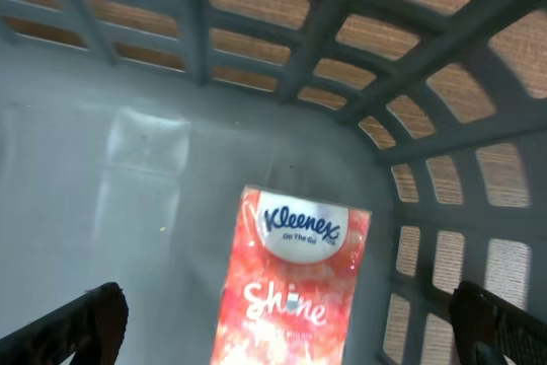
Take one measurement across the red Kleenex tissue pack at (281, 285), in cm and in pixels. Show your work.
Real span ≈ 4.8 cm
Edges: (227, 275), (351, 300)
Span in pixels = √((351 − 227)² + (300 − 275)²) = 126 px
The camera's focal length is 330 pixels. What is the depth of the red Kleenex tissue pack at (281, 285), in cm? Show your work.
Depth = focal length × real span / span in pixels = 330 × 4.8 / 126 = 12.6 cm
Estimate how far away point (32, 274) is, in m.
0.133
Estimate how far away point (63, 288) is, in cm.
13.5
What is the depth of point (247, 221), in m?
0.121
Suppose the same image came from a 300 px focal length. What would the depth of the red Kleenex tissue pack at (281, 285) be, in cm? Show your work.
Depth = focal length × real span / span in pixels = 300 × 4.8 / 126 = 11.4 cm
